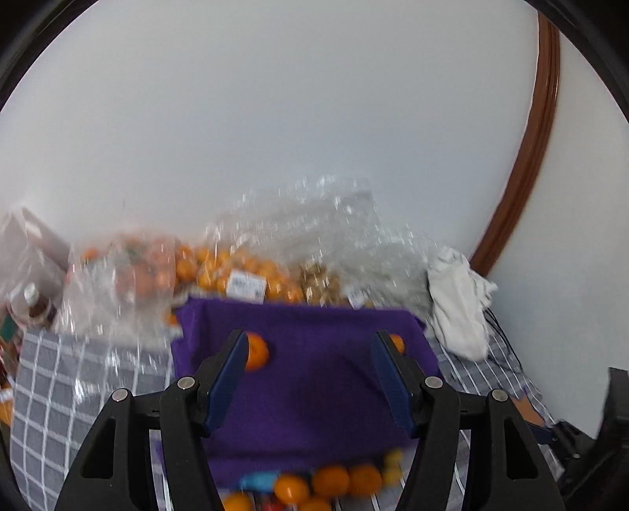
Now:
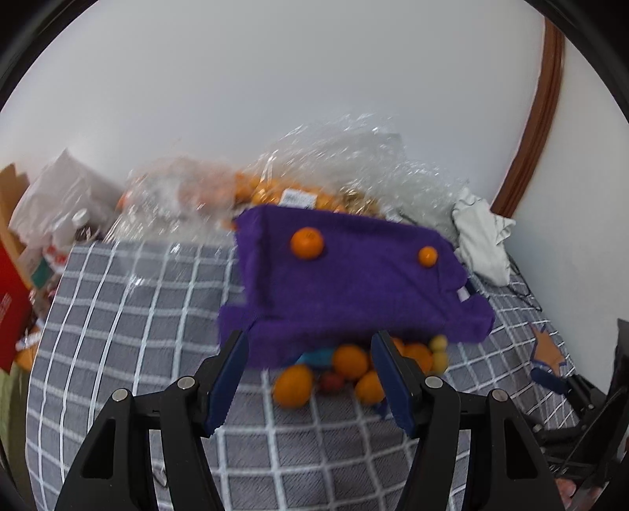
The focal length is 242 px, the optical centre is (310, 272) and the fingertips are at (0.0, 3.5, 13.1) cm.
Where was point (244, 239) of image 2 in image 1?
[180, 352]
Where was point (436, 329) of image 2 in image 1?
[391, 442]
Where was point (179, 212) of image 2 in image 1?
[117, 303]
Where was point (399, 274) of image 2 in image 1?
[357, 375]
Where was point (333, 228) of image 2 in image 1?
[285, 322]
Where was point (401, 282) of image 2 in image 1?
[358, 385]
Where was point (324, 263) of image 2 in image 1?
[272, 372]
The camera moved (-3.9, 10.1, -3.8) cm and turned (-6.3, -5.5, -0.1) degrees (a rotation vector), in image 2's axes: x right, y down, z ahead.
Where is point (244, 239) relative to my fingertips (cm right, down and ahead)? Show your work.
Match in image 1: (180, 352)
Lens distortion: too large to triangulate
Estimated depth ≈ 28.3 cm
Right of the camera ≈ -8.0 cm
Down from the camera ≈ -3.9 cm
From the fingertips = (right, down, depth) − fingertips = (-8.0, -3.9, 28.3) − (0.0, 3.5, 13.1) = (-8.0, -7.4, 15.2) cm
If I closed now, would that point be between the fingertips? no
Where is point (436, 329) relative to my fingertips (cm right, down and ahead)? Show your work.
Match in image 1: (391, 442)
Lens distortion: too large to triangulate
Estimated depth ≈ 25.0 cm
Right of the camera ≈ 14.6 cm
Down from the camera ≈ 6.6 cm
From the fingertips = (right, down, depth) − fingertips = (14.6, 6.6, 25.0) − (0.0, 3.5, 13.1) = (14.6, 3.1, 11.9) cm
If I closed now, would that point be between the fingertips? no
